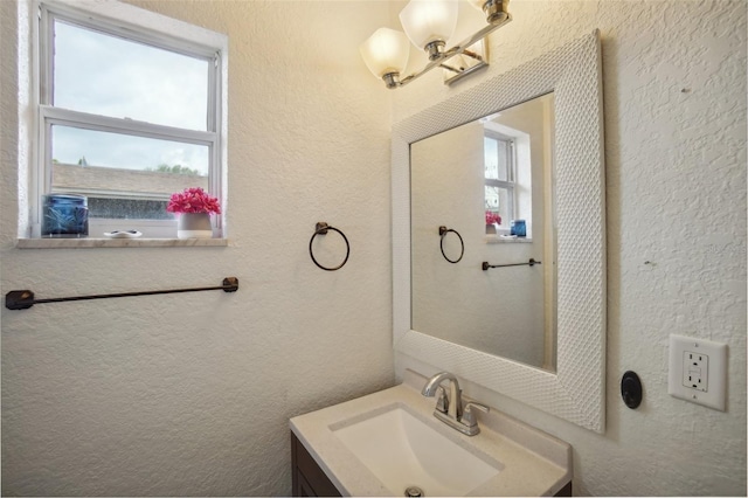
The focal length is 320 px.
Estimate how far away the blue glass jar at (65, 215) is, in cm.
89.0
